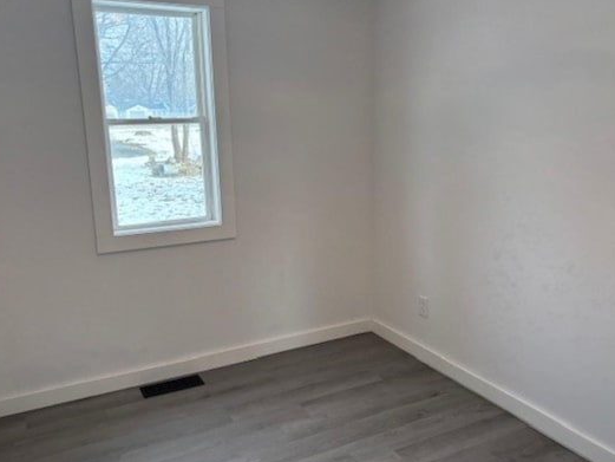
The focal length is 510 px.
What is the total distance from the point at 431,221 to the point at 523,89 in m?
0.93

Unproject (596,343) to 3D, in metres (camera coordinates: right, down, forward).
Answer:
(1.20, 0.47, 2.13)

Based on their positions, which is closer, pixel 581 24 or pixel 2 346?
pixel 581 24

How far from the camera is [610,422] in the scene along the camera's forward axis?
6.93 feet

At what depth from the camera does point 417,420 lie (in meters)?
2.53

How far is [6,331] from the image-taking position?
103 inches

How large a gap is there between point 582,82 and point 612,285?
82 centimetres

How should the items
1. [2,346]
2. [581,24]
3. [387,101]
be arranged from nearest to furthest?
[581,24] → [2,346] → [387,101]

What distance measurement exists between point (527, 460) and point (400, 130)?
1.91 meters

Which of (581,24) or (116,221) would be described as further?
(116,221)

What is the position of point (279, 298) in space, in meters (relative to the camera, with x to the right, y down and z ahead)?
(-0.18, 0.43, 3.32)

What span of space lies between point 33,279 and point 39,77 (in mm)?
1010

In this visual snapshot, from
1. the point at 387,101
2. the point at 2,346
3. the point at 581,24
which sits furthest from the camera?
the point at 387,101

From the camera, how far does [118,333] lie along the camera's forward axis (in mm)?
2889

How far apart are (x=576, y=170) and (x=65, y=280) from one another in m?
2.52

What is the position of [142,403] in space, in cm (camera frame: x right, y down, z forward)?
(-89, 93, 276)

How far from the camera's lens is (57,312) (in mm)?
2722

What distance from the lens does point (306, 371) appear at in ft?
10.1

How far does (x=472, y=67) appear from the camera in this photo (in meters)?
2.59

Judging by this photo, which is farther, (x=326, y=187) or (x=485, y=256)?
(x=326, y=187)

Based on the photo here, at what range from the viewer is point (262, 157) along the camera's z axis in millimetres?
3111

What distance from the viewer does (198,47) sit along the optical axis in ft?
9.58

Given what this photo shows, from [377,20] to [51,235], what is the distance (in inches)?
90.5
